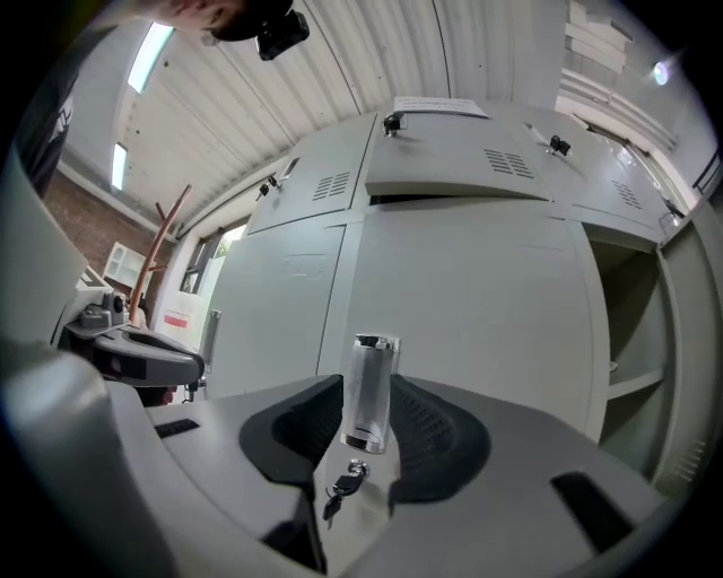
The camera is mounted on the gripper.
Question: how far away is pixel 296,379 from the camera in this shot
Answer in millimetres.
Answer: Close to 180 millimetres.

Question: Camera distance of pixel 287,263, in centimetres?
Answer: About 24.1 centimetres from the camera.

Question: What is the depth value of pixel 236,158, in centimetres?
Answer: Pixel 236,158 sits about 150.0 centimetres away.

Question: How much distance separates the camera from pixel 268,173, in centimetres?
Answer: It's about 155.9 centimetres away.

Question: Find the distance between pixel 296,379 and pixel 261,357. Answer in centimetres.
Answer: Approximately 6.5 centimetres.

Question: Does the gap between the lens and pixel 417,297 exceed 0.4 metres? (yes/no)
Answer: no

